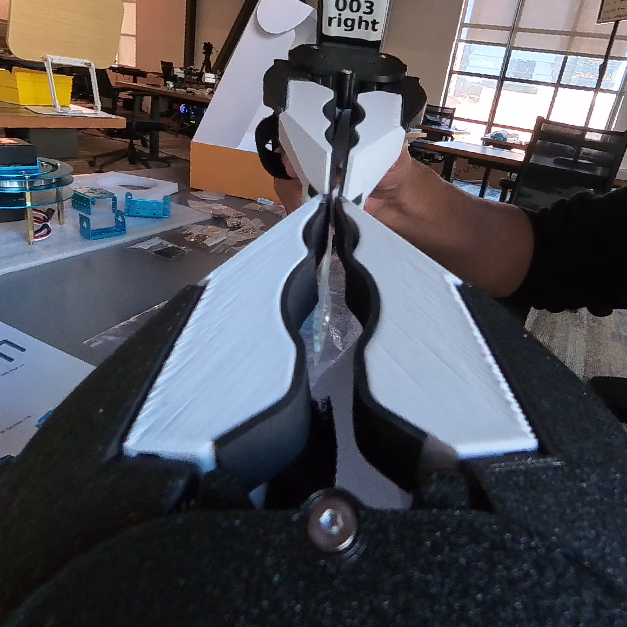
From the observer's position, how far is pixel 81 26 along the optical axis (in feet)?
4.079

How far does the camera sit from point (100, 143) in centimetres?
462.5

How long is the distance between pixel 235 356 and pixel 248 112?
2.336ft

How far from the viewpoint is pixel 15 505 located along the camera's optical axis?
64mm

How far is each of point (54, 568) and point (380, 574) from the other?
3.8cm

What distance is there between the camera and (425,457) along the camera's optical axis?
7.1 centimetres

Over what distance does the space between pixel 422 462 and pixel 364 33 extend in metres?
0.265

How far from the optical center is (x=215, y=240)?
1.833 feet

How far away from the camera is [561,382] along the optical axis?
2.92 inches

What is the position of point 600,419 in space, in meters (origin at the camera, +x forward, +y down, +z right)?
(0.069, 0.016, 0.045)

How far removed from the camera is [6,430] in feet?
0.884

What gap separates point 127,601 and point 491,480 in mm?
46

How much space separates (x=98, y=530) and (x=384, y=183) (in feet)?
0.974

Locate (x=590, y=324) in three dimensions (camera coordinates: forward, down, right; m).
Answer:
(2.275, 0.044, 1.485)

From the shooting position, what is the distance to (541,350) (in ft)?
0.261

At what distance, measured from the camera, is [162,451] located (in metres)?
0.069

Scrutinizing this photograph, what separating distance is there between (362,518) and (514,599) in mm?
17

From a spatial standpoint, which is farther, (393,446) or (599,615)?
(393,446)

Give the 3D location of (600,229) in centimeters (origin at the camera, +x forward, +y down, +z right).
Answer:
(37.7, -7.9, 26.5)
